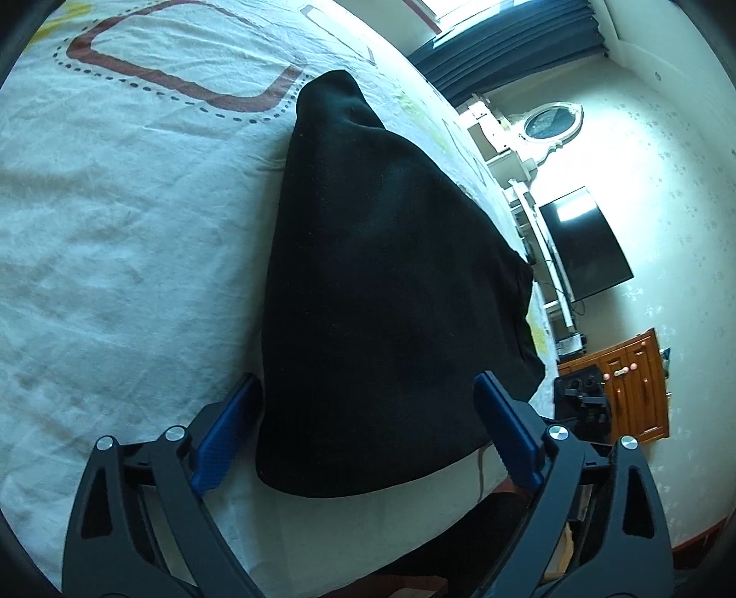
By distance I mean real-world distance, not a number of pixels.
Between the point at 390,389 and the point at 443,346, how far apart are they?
4.8 centimetres

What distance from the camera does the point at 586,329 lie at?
1744 mm

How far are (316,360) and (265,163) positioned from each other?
135 millimetres

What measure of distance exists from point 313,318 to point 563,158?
10.532 feet

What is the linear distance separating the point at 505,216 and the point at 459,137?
0.357 m

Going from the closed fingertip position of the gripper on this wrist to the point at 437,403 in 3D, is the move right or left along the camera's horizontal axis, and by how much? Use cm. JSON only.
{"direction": "right", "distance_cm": 3.5}

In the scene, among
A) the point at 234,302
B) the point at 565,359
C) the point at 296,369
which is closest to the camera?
the point at 296,369

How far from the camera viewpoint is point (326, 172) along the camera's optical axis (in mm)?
121

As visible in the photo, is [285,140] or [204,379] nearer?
[204,379]

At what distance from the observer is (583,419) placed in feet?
0.839

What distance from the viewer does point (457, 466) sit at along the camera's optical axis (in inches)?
7.50

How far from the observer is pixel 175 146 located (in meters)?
0.113

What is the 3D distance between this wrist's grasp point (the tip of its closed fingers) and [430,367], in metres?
0.032

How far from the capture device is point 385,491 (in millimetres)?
133

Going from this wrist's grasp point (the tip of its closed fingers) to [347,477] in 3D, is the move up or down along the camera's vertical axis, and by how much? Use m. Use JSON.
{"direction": "down", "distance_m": 0.033}

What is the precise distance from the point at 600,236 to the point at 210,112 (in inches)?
95.50

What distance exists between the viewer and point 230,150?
0.463 ft

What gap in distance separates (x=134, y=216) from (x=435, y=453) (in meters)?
0.175

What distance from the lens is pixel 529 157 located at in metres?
2.260

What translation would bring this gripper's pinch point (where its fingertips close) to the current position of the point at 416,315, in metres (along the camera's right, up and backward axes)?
(0.024, 0.026, -0.005)

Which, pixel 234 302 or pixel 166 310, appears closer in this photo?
pixel 166 310

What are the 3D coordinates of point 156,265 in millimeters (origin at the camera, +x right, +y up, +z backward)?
(-88, 14, -94)

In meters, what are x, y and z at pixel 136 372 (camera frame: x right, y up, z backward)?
(-0.084, -0.027, -0.075)

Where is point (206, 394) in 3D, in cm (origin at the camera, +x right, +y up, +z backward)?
(-6.3, -3.8, -9.3)

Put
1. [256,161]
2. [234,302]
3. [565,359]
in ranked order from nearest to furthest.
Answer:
[234,302], [256,161], [565,359]

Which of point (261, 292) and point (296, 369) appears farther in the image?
point (261, 292)

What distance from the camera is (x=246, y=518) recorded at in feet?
0.260
